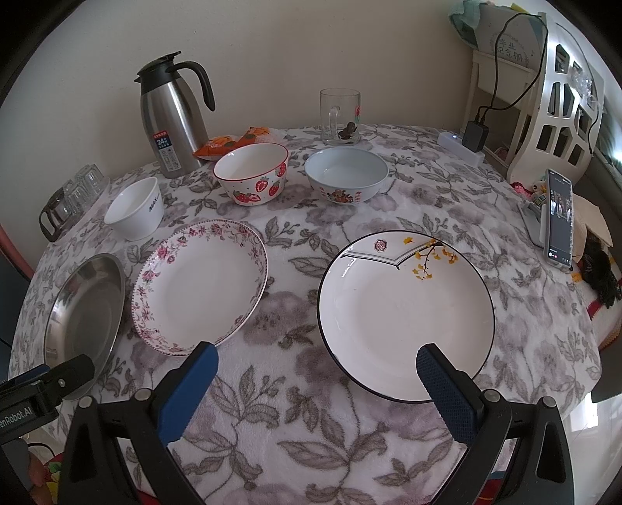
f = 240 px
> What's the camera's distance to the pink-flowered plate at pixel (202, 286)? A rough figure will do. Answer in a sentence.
The distance from the camera to the pink-flowered plate at pixel (202, 286) is 0.26m.
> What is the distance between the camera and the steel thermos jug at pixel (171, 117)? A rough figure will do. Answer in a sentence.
From the lens, the steel thermos jug at pixel (171, 117) is about 0.32m away.
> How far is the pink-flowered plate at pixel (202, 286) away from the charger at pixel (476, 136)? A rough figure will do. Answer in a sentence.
The distance of the pink-flowered plate at pixel (202, 286) from the charger at pixel (476, 136) is about 0.57m.
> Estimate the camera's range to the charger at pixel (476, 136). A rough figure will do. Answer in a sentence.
The charger at pixel (476, 136) has a depth from the camera of 0.35m.
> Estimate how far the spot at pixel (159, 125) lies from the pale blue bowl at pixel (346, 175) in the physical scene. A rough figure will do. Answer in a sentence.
Between the pale blue bowl at pixel (346, 175) and the spot at pixel (159, 125), the distance is 0.37m.
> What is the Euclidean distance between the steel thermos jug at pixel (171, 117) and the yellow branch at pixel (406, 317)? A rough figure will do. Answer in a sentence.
A straight line from the steel thermos jug at pixel (171, 117) to the yellow branch at pixel (406, 317) would be 0.51m long.
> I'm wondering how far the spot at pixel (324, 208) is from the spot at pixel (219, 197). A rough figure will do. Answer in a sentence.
The spot at pixel (219, 197) and the spot at pixel (324, 208) sit about 0.18m from each other.
